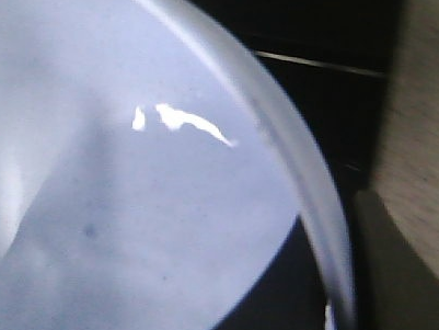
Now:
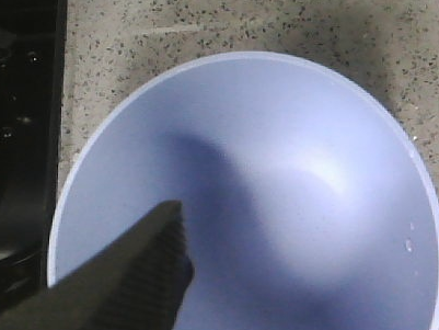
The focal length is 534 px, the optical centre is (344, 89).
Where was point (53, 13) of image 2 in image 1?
[370, 127]
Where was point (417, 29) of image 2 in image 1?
out of view
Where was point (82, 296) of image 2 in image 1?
on the gripper
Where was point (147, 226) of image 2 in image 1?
on the gripper
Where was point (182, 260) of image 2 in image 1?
on the gripper
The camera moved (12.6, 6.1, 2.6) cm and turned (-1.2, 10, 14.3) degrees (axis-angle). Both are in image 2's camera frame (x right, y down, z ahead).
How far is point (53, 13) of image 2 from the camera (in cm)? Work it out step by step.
In image 1: (370, 127)
Lens distortion: small
Corrected for the turn = (370, 127) rotated by (1.2, -10, -14.3) degrees = (285, 120)
Shift in x = 285 − 53 = 232 px
Pixels from centre = 285 − 344 = -59 px
Depth = (focal length × move right − pixels from centre × move ahead) ÷ shift = (534 × 12.6 − (-59) × 2.6) ÷ 232 = (6728.4 − (-153.4)) ÷ 232 = 6881.8 ÷ 232 = 29.7 cm
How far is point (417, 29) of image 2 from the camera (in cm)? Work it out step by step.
In image 1: out of view, so can't triangulate
Depth ≈ 27.3 cm
